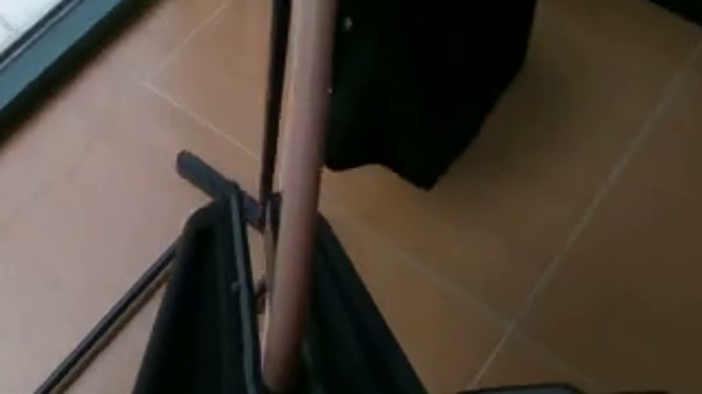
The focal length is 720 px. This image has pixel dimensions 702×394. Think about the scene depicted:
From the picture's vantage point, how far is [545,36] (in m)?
1.629

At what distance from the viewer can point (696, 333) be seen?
134.5cm

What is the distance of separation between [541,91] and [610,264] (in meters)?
0.378

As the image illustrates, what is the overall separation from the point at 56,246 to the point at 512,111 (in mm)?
916

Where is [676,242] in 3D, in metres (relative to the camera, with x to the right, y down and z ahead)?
(0.564, 0.086, 1.429)

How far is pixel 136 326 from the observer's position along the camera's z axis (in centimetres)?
121.6

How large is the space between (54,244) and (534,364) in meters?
0.869

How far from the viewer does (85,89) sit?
1449 mm

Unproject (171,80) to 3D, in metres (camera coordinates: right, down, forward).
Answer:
(-0.372, -0.241, 1.483)

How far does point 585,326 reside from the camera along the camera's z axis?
4.341 ft

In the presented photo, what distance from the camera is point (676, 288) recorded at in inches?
54.45

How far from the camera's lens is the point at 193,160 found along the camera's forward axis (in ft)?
4.430

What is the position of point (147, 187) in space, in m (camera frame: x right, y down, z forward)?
(-0.390, -0.021, 1.355)

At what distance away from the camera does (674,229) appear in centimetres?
144.2

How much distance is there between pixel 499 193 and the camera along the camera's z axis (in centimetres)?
143.1

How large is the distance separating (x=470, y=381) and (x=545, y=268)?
258 mm

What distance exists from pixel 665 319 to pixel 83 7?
4.134ft

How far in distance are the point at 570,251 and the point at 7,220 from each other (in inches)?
40.67
